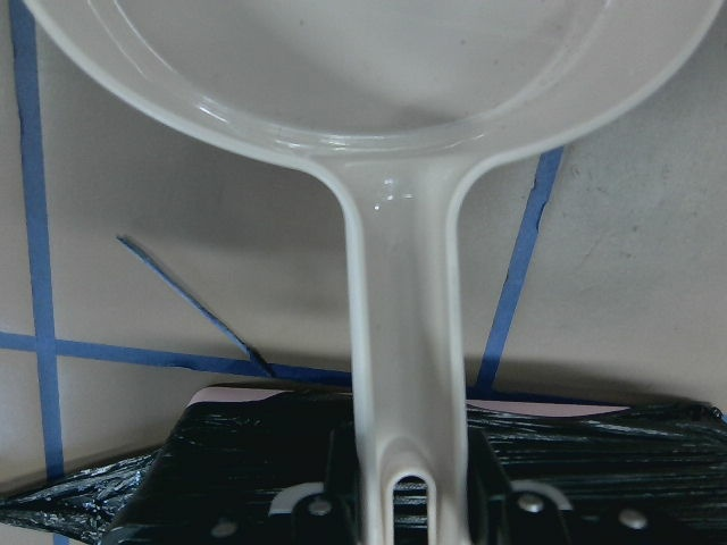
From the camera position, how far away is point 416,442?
14.3 centimetres

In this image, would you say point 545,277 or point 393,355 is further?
point 545,277

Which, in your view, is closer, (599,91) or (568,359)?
(599,91)

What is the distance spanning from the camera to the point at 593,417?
0.928ft

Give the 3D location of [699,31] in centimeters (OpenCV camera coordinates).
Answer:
(9.9, -7.2, 15.6)

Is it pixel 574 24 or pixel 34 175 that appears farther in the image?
pixel 34 175

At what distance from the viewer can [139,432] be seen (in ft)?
0.972

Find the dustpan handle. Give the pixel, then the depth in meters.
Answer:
(404, 365), 0.145 meters

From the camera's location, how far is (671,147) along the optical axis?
9.83 inches

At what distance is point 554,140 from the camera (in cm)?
15.8

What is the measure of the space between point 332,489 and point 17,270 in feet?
0.717

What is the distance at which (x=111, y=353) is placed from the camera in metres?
0.277

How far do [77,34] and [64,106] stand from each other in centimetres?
9.5

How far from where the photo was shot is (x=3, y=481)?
305 millimetres

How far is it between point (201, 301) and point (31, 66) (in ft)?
0.415

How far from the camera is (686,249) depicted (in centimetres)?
27.0

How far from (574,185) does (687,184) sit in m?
0.057

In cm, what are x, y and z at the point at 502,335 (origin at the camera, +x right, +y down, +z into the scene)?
(7.3, 3.3, 28.4)
